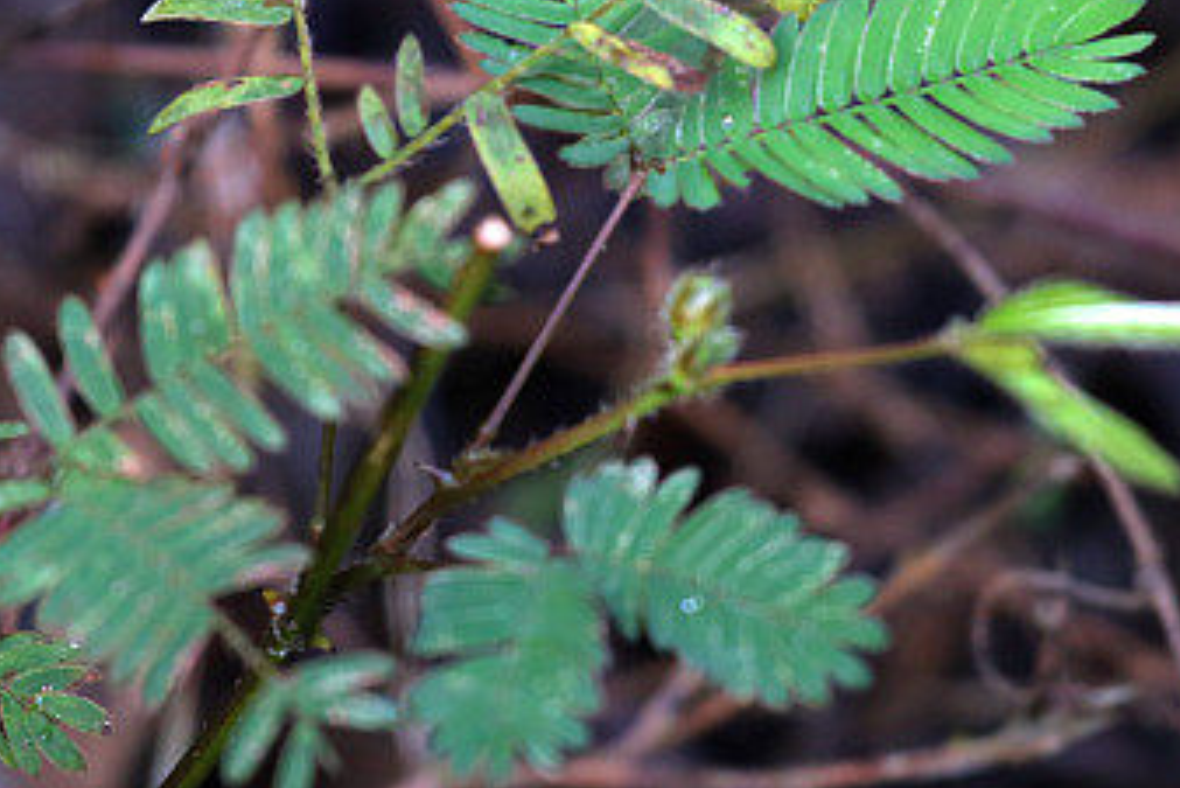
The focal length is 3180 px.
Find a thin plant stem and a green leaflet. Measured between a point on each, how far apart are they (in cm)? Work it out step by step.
Thin plant stem: pixel (313, 579), depth ≈ 25.3 cm
Green leaflet: pixel (905, 85), depth ≈ 26.3 cm
Gap in the image plane ≈ 6.2 cm
Depth gap = 26.3 − 25.3 = 1.0 cm
Straight-line distance = √(gap in the image plane² + depth gap²) = √(6.2² + 1.0²) = 6.3 cm
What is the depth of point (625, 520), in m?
0.244
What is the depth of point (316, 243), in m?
0.238
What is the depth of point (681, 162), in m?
0.260
